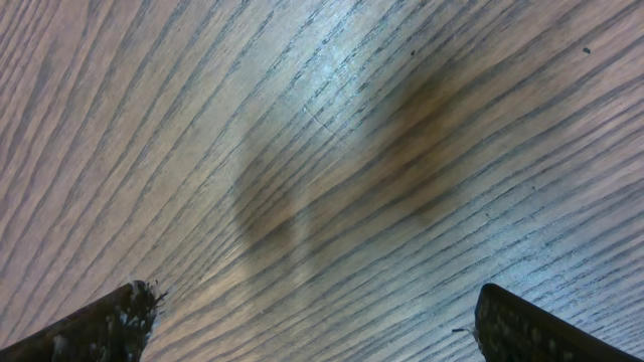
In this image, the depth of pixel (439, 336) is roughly 141 mm.
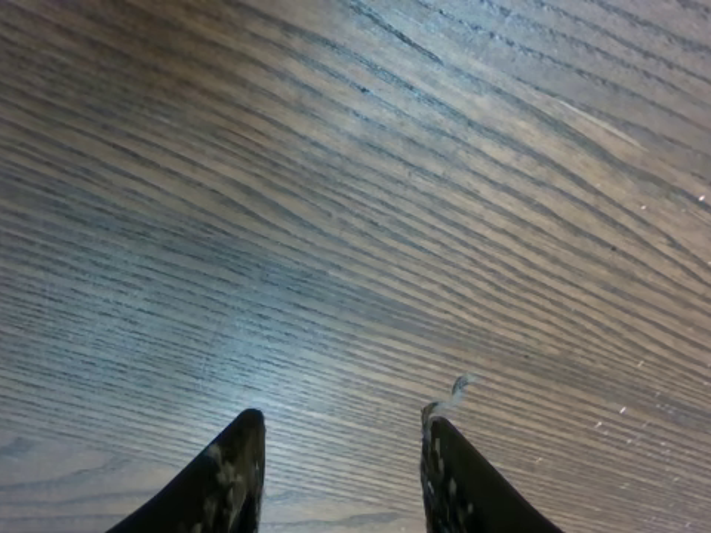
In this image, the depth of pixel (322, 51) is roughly 118 mm.
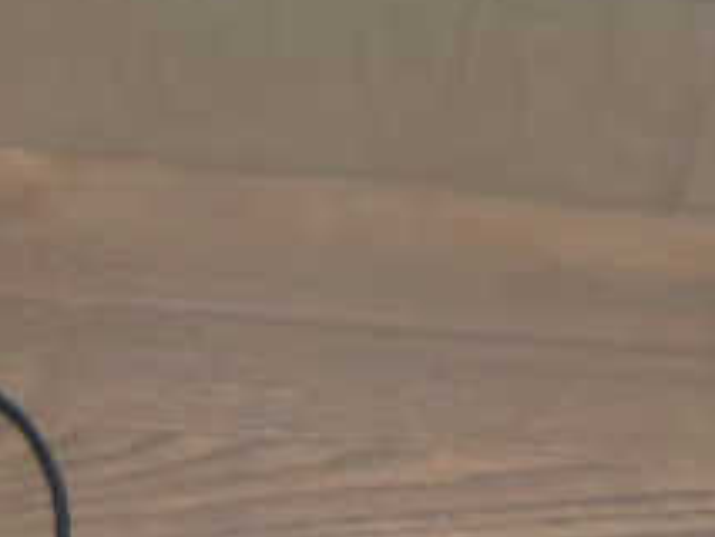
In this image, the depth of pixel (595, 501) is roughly 404 mm.
